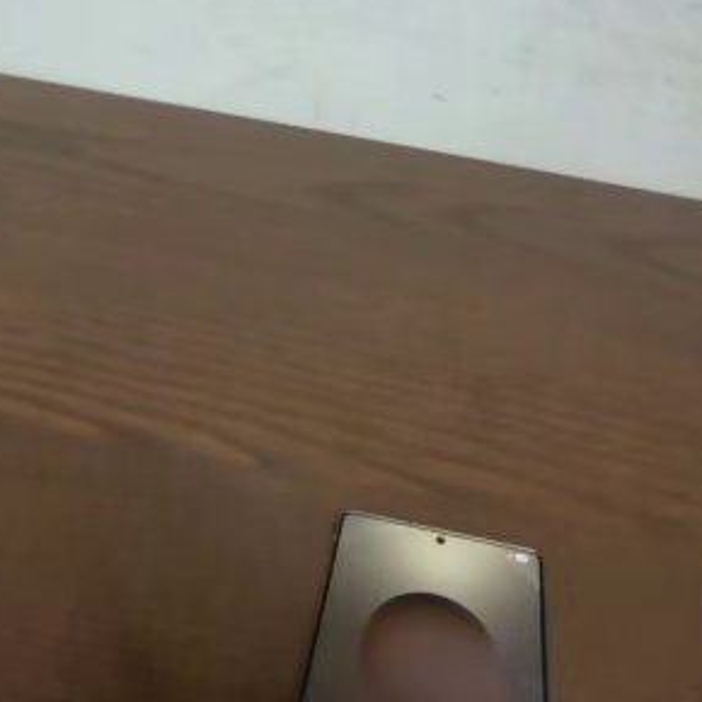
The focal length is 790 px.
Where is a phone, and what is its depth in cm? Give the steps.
Location: (422, 603)
Edges: (320, 606), (543, 606)
Apparent span = 543 − 320 = 223 px
Actual span ≈ 8.1 cm
Distance = focal length × actual span ÷ apparent span = 790 × 8.1 ÷ 223 = 28.7 cm
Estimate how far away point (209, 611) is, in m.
0.261
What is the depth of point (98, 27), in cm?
57.7
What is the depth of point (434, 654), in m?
0.261
